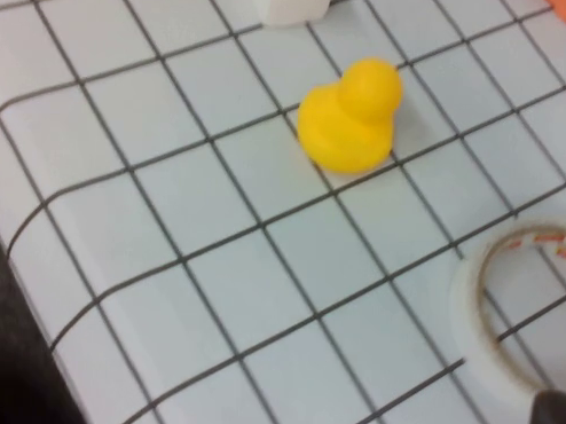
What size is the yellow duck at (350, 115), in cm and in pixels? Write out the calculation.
Real size: about 4.8 cm
Edges: (350, 68), (350, 172)
Size in pixels = 172 - 68 = 104 px
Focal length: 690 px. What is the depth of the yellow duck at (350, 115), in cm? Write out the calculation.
Distance from the camera = focal length * real size / size in pixels = 690 * 4.8 / 104 = 31.8 cm
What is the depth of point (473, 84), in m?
0.384
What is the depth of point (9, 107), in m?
0.307
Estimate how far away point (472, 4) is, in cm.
40.9
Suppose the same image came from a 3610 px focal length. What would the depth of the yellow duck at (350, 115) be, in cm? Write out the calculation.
Distance from the camera = focal length * real size / size in pixels = 3610 * 4.8 / 104 = 166.6 cm
